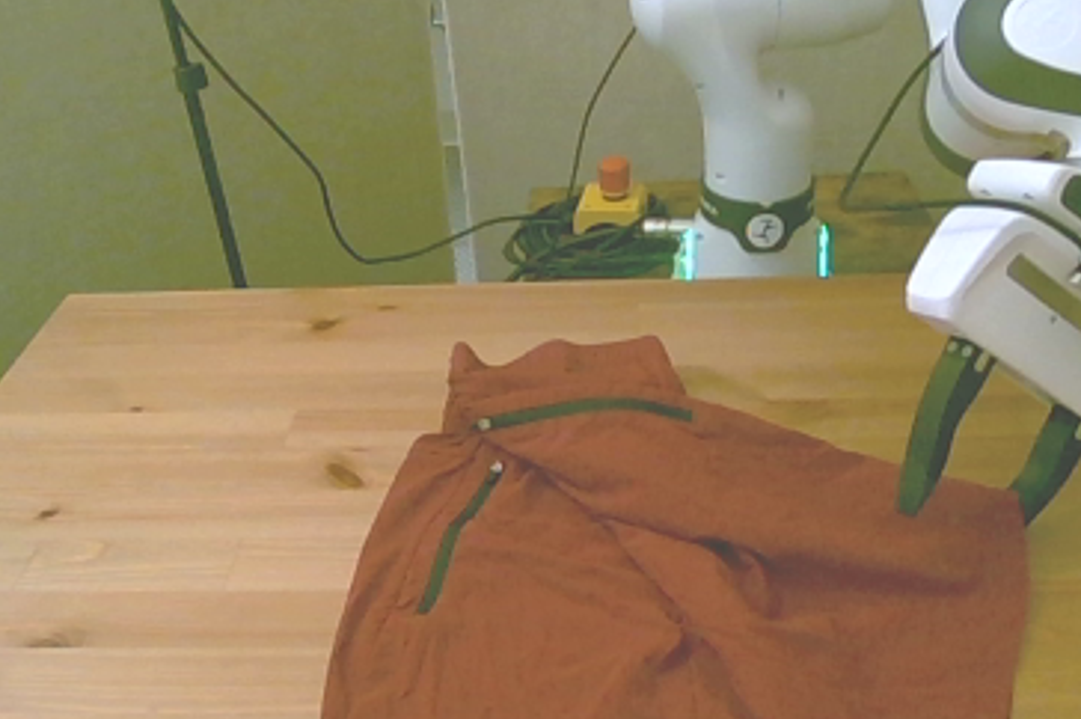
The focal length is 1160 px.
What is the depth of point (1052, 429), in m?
0.696
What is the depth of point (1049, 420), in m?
0.700
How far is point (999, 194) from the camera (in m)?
0.640
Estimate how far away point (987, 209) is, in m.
0.629
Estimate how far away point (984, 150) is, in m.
0.733
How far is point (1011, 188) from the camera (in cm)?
63.1
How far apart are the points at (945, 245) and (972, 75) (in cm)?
10.7
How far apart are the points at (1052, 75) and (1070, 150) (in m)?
0.050
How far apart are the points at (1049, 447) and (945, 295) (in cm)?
14.0
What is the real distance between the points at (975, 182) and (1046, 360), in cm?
10.8
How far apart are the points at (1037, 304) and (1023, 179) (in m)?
0.071
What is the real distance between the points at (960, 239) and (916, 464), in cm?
12.7
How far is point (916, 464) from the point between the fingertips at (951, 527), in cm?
5.3
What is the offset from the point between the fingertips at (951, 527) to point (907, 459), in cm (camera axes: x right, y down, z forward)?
-3.1, -4.1, -1.7
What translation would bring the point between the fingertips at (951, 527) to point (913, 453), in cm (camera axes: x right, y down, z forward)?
-2.8, -4.5, -2.0
